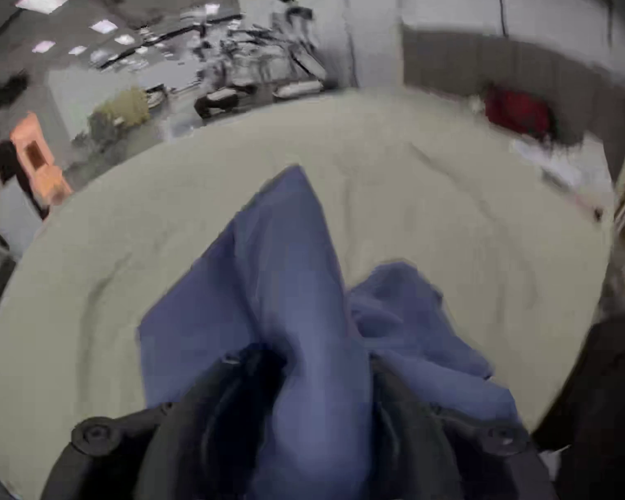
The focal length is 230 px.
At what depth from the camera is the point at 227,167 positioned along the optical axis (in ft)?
1.277

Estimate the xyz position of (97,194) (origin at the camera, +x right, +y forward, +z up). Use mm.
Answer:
(-669, 505, 170)

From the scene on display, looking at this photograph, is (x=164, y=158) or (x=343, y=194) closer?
(x=343, y=194)

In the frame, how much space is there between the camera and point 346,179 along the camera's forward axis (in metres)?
0.302

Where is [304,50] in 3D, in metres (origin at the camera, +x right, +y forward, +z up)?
(-0.047, 1.891, 2.123)

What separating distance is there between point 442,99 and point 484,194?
21.93 inches

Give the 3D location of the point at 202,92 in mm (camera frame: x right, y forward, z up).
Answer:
(-1669, 2798, 2450)

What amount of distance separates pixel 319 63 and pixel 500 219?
164.12 inches

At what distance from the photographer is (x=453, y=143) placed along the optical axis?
13.75 inches

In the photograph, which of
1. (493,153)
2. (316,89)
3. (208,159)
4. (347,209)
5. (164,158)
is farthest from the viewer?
(316,89)

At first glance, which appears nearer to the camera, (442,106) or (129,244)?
(129,244)

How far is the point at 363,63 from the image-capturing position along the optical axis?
2350 millimetres

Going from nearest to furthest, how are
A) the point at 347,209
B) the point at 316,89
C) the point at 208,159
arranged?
1. the point at 347,209
2. the point at 208,159
3. the point at 316,89

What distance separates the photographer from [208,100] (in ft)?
9.116

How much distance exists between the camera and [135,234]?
298mm

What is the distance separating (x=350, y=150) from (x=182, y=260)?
300 mm

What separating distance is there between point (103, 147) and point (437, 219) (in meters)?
7.189

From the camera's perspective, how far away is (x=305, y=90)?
6.719ft

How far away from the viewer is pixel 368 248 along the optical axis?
0.727 ft

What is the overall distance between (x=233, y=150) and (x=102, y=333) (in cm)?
41.4

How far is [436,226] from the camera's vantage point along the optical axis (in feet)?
0.745

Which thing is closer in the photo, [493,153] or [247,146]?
[493,153]

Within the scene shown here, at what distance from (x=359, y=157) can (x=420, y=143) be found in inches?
5.01
